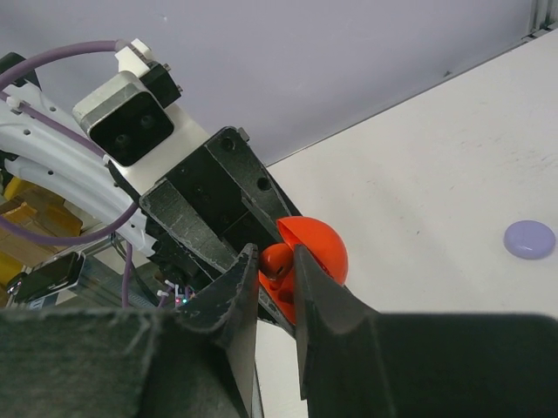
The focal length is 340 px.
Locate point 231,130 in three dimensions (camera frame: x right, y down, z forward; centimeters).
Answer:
(-2.9, -4.8, 20.1)

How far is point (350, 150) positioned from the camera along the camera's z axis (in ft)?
2.097

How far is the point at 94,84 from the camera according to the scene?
0.606 meters

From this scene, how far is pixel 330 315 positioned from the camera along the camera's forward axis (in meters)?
0.074

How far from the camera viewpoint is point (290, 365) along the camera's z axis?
428 mm

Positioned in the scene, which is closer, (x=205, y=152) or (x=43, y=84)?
(x=205, y=152)

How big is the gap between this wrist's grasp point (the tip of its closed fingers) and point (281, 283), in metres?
0.015

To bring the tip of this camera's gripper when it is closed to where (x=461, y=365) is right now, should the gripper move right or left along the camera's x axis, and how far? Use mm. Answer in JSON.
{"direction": "right", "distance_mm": 18}

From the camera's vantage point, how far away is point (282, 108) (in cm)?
72.2

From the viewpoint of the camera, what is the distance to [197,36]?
1.941 ft

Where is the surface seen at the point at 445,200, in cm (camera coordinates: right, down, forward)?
(24.0, -1.5, 48.9)

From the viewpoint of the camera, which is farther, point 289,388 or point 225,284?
point 289,388

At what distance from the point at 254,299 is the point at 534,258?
41.4cm

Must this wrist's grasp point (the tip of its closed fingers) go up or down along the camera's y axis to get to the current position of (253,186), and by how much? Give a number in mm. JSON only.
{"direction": "up", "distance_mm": 32}

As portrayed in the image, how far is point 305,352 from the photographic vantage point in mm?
82

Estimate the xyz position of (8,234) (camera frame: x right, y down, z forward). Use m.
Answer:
(-0.605, 0.052, 0.747)

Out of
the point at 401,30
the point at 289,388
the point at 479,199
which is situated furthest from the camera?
the point at 401,30

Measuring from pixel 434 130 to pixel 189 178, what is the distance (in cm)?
51.0

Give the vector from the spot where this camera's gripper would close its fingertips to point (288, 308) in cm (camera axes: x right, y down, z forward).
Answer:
(0.5, 2.6, 0.3)

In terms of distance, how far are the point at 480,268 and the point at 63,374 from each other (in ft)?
1.528

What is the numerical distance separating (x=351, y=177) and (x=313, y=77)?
24.0 centimetres

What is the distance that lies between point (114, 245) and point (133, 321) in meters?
0.814

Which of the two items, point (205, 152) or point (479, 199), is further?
point (479, 199)

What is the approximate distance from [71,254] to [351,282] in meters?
0.632

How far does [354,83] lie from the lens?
0.716m

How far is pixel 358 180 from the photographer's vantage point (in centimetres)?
58.1

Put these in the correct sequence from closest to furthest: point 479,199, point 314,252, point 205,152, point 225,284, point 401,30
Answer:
point 225,284 < point 314,252 < point 205,152 < point 479,199 < point 401,30
